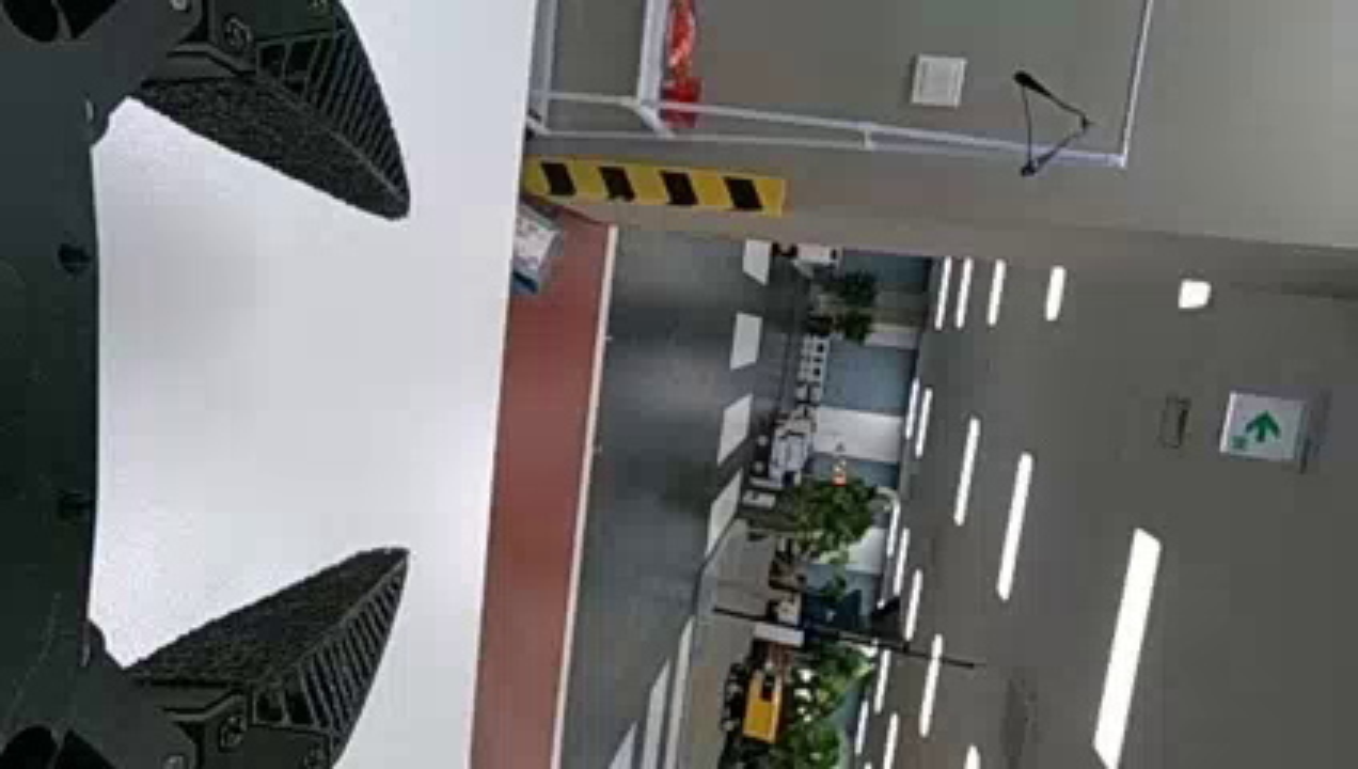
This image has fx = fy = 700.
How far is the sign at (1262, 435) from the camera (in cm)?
249.0
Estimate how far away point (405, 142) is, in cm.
32.4
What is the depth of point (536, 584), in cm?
290.1
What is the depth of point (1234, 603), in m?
2.737
